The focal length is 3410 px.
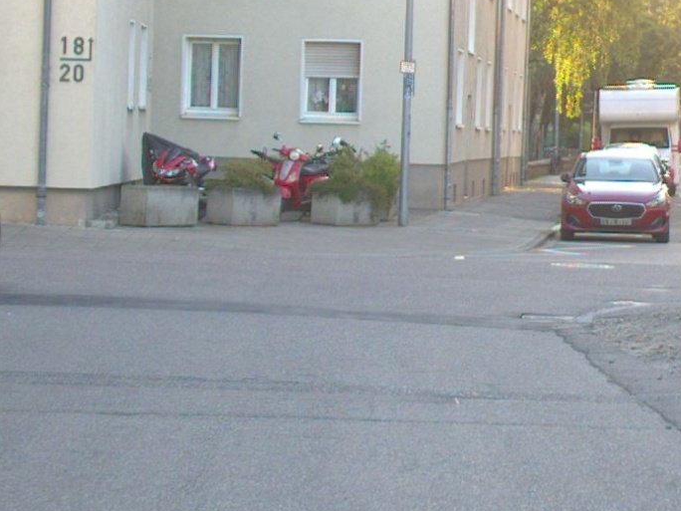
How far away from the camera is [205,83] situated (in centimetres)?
6586

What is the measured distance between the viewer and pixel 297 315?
3022 cm

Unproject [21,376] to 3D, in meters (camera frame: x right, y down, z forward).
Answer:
(-2.04, 0.77, 22.04)

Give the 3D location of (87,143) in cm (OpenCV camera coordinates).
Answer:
(-363, -160, 4919)

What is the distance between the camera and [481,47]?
65.9m

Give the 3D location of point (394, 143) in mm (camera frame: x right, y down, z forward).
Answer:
(1034, -2126, 65511)

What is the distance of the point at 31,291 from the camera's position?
31.6 m

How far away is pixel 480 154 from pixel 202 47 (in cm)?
575

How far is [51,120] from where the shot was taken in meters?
49.2

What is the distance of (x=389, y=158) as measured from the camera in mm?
54504

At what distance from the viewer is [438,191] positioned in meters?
55.1

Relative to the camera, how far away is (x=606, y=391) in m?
22.4

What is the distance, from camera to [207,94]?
216 feet
